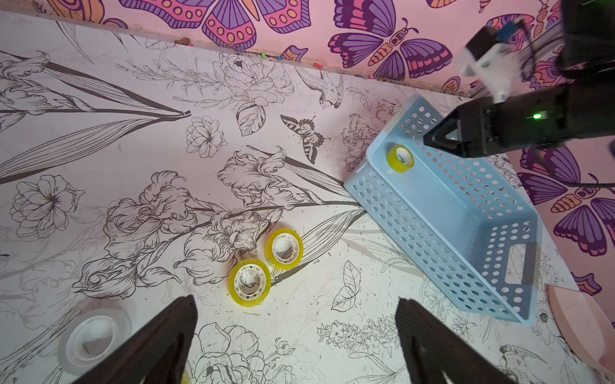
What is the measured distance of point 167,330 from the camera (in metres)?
0.08

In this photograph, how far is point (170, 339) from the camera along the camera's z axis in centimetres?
8.0

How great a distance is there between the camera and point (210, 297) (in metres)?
0.24

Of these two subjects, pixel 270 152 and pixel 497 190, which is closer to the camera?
pixel 270 152

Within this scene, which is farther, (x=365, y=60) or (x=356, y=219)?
(x=365, y=60)

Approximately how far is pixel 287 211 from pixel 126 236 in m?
0.19

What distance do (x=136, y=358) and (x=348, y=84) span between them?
495mm

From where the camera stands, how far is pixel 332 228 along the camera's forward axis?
0.32 meters

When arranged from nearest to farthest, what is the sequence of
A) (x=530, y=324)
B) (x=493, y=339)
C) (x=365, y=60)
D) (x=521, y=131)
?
(x=521, y=131) < (x=530, y=324) < (x=493, y=339) < (x=365, y=60)

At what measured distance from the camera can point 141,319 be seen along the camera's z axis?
213 millimetres

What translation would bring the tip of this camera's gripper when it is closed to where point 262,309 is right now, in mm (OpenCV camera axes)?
(-41, 83, 157)

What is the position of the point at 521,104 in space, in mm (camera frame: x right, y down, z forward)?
(233, -81, 223)

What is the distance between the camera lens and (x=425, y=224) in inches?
11.11

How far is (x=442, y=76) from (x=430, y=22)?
0.18 m

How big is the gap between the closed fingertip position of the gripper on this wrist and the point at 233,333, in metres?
0.18

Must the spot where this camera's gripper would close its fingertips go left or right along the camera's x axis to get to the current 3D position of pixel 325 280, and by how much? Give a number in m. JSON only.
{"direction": "right", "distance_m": 0.038}

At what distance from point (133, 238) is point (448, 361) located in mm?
283

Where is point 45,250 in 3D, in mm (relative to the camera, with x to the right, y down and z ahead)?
(-245, 57, 210)

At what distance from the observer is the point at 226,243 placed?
0.27m

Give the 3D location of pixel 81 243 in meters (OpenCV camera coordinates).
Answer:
(-0.221, 0.053, 0.221)

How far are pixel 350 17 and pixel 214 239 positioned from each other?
1.414 feet

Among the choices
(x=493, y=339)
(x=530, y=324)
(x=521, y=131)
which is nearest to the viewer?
(x=521, y=131)

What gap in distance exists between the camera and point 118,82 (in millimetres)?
297

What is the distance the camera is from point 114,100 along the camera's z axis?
11.26 inches

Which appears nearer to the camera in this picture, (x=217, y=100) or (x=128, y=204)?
(x=128, y=204)

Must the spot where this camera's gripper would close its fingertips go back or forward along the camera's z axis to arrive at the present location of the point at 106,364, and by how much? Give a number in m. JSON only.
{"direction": "back", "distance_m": 0.035}

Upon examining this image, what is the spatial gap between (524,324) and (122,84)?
595mm
